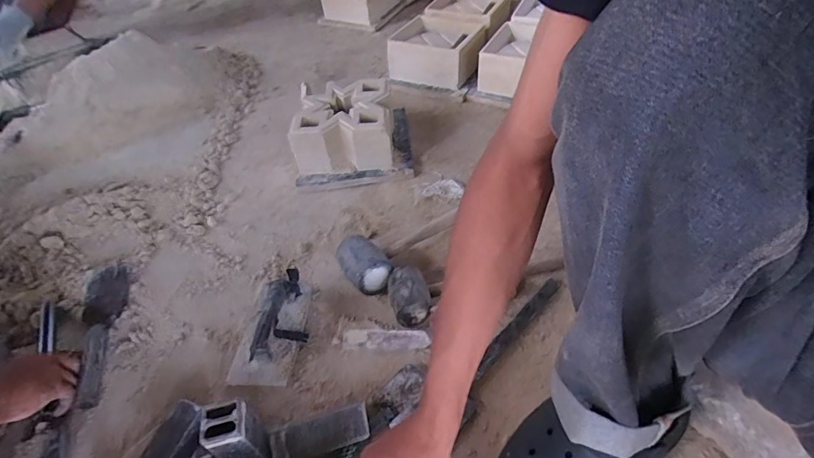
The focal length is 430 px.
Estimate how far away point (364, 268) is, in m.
0.67
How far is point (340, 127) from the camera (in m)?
0.88
